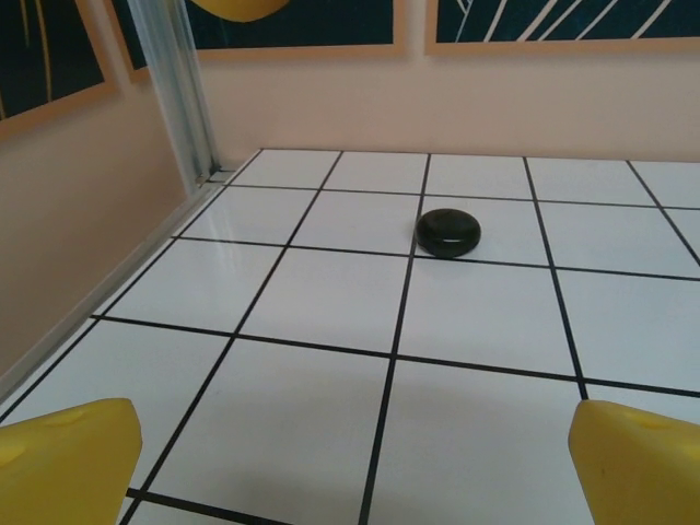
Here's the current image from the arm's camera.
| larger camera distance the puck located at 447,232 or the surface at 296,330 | puck located at 447,232 |
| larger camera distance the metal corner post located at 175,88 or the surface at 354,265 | metal corner post located at 175,88 |
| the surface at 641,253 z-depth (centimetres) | 31.3 |
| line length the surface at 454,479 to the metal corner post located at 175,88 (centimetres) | 47.1 |
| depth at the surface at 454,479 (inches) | 7.5 |
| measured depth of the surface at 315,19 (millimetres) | 432 |
